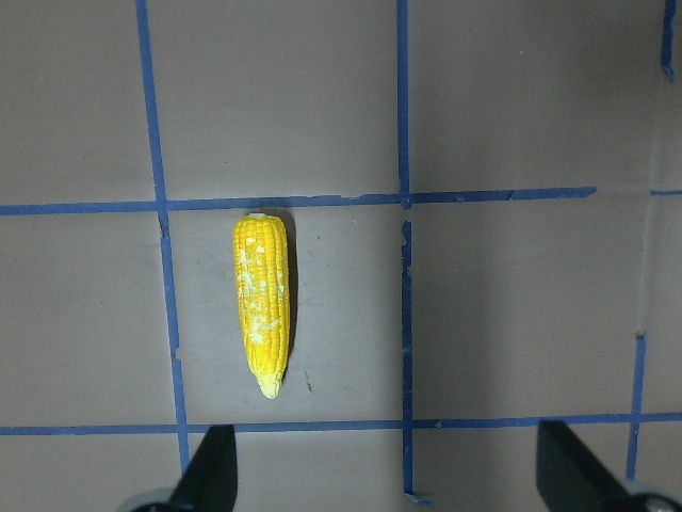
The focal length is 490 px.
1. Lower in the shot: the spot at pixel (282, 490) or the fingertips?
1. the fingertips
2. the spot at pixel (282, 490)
2
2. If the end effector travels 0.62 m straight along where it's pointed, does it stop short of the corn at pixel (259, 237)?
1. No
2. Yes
1
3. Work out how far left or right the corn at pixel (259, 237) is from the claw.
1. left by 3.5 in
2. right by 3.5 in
1
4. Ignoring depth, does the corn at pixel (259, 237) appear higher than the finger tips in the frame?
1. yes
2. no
1
